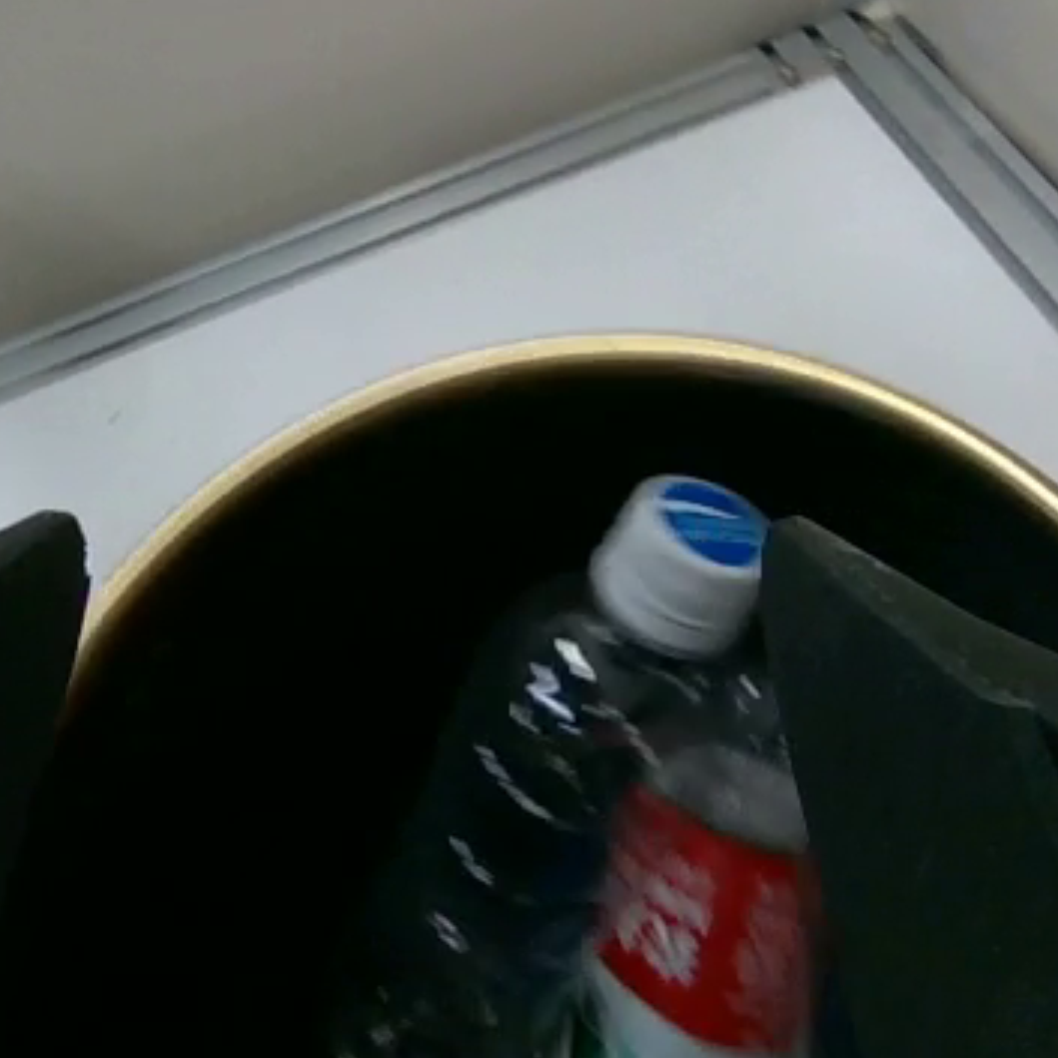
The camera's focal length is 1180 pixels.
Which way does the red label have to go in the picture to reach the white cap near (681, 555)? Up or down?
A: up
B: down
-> A
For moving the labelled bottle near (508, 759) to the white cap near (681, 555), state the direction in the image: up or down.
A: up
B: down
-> A
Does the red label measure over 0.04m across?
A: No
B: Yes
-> B
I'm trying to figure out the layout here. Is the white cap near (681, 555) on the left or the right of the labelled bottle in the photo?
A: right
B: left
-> A
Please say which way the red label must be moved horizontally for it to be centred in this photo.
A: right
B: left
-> B
